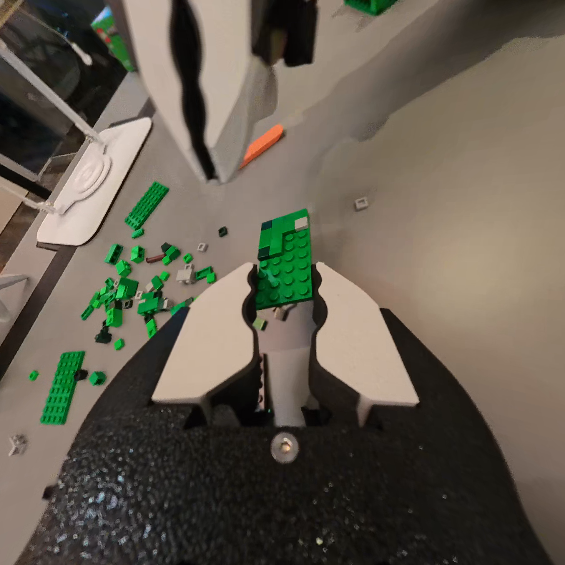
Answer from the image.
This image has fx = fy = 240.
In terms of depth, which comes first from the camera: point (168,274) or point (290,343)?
point (290,343)
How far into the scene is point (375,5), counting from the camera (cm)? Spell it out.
twenty-four centimetres
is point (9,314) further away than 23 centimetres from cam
yes
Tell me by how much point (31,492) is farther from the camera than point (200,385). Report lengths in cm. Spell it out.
fourteen centimetres
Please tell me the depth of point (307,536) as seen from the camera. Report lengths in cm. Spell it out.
four centimetres
